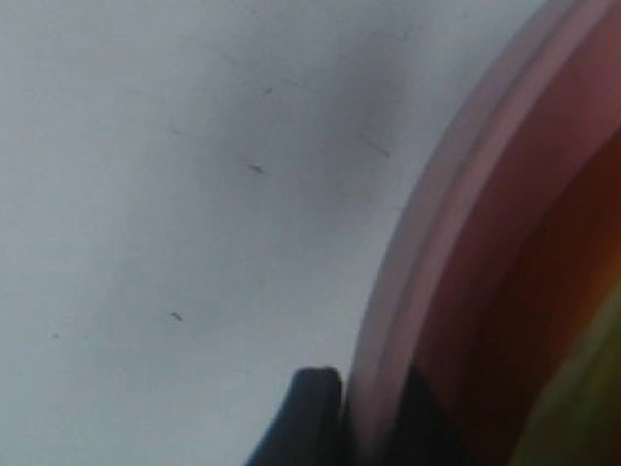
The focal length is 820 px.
From where the picture was taken, pixel (386,46) is about 280mm away.
From the viewpoint of this photo, pixel (119,155) is 262mm away.
The image puts pixel (613,399) at a depth of 107mm.
The distance separating pixel (229,433) and pixel (119,155) is roughly 101mm.
Pixel (335,32) appears at a camera distance of 275mm.
Straight-line distance, pixel (386,46) to pixel (56,410): 161mm.
